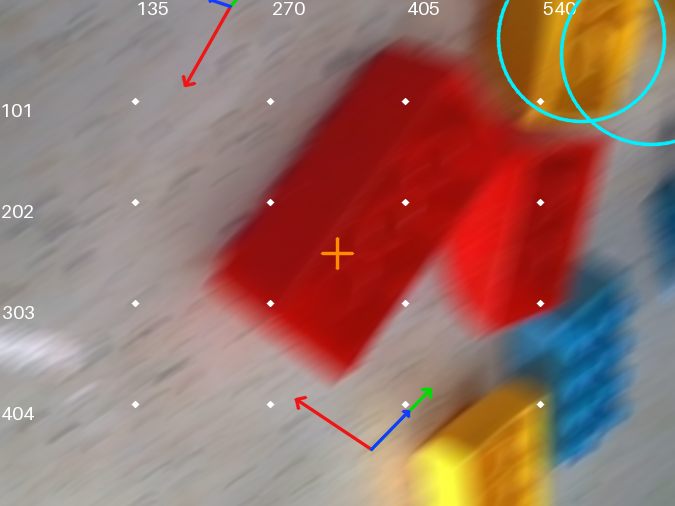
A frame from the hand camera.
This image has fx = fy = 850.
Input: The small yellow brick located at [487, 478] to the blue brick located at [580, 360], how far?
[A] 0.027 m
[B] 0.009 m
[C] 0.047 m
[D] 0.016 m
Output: C
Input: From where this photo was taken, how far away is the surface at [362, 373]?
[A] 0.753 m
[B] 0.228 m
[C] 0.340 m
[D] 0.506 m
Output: B
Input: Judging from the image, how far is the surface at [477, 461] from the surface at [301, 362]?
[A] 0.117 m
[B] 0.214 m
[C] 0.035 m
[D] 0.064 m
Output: D
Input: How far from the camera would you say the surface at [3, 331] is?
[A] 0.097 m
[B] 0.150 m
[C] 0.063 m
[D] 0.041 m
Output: B
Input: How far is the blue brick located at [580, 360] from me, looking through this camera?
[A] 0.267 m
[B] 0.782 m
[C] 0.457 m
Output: A
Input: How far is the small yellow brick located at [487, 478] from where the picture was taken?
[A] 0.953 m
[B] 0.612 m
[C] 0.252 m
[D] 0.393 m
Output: C
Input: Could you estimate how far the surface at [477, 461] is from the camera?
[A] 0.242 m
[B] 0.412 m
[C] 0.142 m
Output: A
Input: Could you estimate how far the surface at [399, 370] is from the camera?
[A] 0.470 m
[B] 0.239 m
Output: B
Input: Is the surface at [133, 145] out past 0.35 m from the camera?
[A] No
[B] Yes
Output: A
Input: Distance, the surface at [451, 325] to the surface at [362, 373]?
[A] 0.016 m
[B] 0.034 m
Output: B
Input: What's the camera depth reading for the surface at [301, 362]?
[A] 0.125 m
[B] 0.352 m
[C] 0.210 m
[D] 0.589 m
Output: C
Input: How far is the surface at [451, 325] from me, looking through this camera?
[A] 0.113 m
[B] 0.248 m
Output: B
